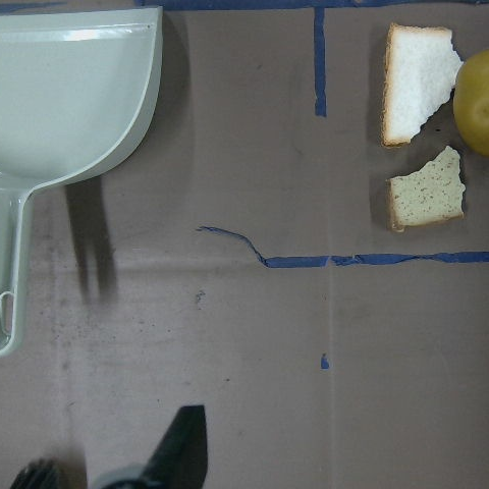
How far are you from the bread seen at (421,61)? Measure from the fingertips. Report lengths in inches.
approx 13.9 inches
